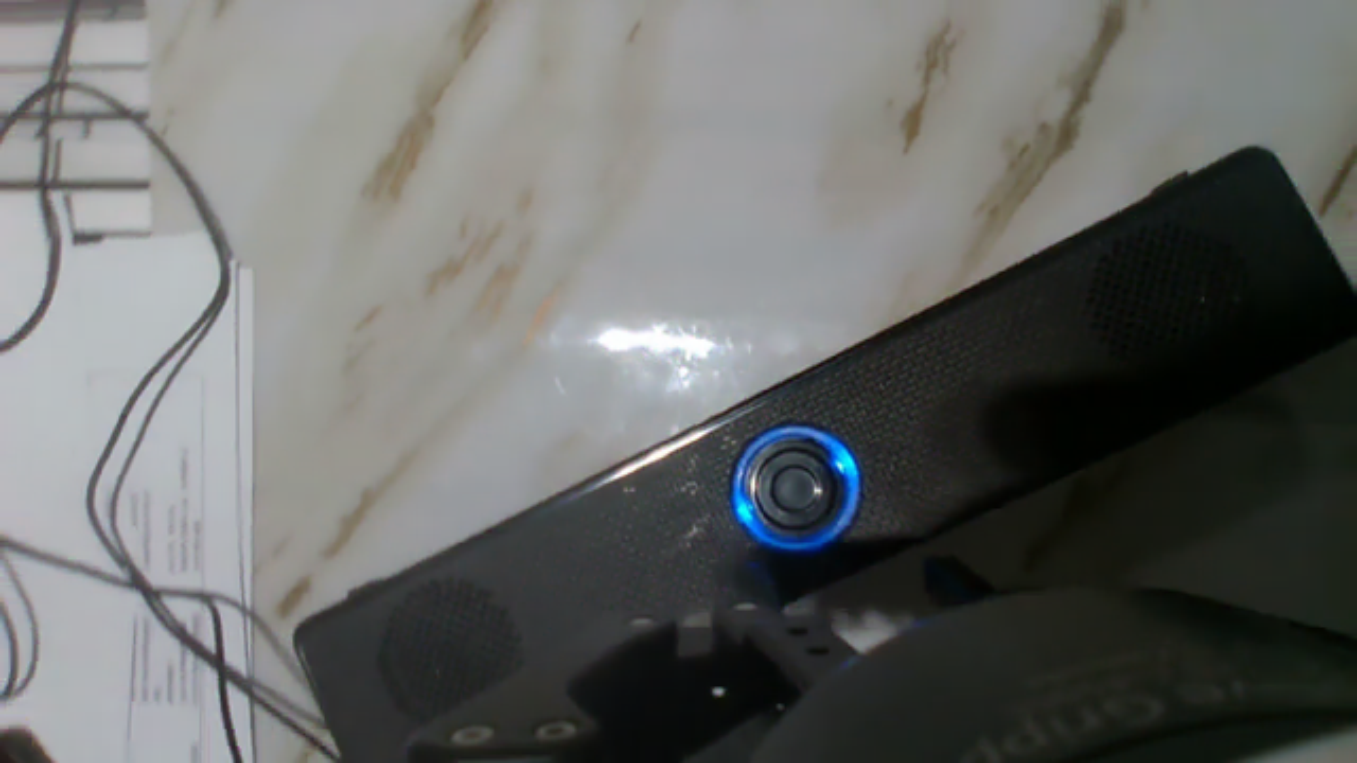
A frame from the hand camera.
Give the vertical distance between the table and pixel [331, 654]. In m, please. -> 0.059 m
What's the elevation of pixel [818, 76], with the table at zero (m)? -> 0.000 m
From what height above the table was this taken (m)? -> 0.334 m
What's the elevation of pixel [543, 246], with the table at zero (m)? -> 0.000 m
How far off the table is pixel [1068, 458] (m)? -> 0.058 m
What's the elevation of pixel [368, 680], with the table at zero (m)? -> 0.059 m
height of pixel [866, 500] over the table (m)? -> 0.058 m
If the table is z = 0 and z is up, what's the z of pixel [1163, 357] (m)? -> 0.058 m
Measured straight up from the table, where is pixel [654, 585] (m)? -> 0.058 m
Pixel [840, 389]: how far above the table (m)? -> 0.059 m
